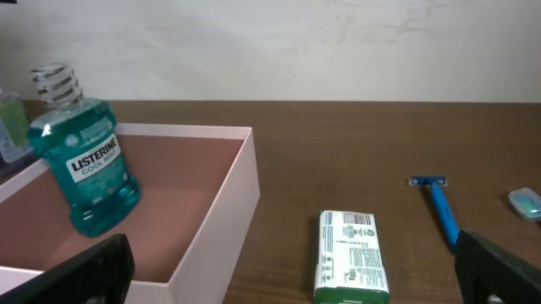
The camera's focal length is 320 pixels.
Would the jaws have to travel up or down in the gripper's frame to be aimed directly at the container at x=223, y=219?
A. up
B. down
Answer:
B. down
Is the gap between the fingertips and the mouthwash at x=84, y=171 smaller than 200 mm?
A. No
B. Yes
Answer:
A. No
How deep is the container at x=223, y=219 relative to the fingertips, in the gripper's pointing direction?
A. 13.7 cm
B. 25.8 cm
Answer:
A. 13.7 cm
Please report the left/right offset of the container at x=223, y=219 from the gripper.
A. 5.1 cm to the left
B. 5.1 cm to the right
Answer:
A. 5.1 cm to the left
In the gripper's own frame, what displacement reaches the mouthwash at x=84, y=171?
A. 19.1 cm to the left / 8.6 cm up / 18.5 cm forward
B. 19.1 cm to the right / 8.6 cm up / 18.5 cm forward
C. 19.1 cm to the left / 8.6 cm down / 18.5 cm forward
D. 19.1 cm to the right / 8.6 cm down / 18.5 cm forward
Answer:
C. 19.1 cm to the left / 8.6 cm down / 18.5 cm forward
